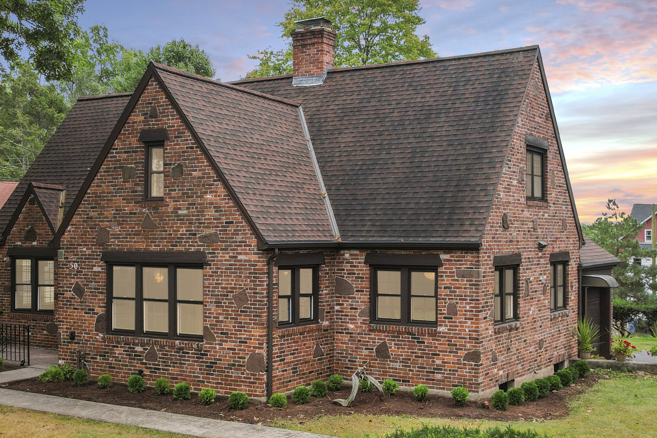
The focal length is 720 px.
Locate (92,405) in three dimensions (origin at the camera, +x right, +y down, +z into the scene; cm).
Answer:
(-495, 390, 1486)

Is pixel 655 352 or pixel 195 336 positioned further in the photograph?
pixel 655 352

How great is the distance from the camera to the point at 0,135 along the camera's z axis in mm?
49722

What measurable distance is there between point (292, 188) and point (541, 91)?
7.19 meters

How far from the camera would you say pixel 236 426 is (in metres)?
13.2

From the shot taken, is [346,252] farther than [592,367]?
No

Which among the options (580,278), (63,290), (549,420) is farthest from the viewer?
(580,278)

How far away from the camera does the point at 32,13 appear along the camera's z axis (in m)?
18.4

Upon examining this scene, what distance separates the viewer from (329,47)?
21339mm

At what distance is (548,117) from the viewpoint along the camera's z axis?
19253 millimetres

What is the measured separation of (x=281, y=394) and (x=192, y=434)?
2483 millimetres

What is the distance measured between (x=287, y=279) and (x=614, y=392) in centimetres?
867

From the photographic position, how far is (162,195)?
15.9 m

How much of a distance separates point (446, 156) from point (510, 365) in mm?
5053

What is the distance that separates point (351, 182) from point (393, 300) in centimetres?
318

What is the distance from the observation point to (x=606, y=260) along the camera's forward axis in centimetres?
2234

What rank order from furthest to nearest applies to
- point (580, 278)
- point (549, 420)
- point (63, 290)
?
point (580, 278) → point (63, 290) → point (549, 420)

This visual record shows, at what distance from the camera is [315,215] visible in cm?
1670

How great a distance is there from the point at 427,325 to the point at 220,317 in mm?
4470

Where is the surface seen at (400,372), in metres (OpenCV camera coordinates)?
(1.57, 3.38, 15.80)

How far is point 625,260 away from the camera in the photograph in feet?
129

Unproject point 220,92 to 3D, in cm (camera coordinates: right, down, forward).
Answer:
(-265, -310, 1756)
